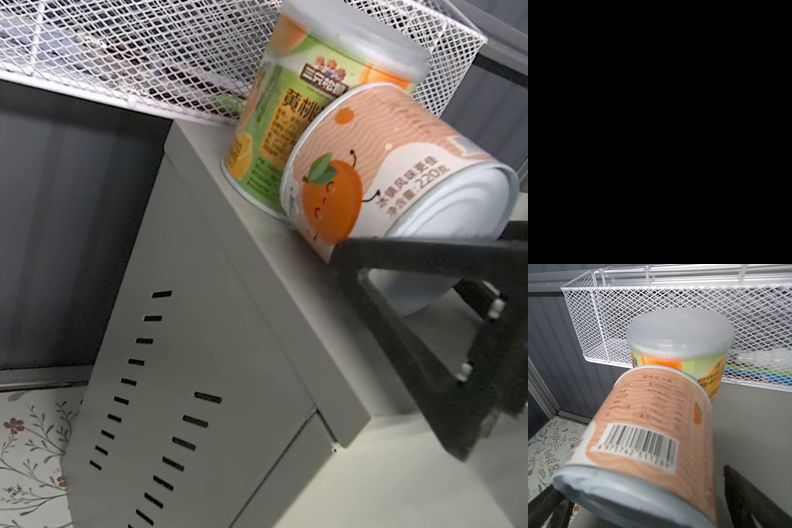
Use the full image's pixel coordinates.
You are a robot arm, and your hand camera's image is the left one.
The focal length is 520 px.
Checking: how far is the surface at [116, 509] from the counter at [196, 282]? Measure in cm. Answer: 19.4 cm
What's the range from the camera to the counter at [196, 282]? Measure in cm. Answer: 28.9 cm
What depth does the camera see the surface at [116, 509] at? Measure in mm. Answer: 369 mm
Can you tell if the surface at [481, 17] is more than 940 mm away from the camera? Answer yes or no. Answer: no
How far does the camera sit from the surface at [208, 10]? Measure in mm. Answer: 325 mm
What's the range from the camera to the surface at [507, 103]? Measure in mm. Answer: 687 mm
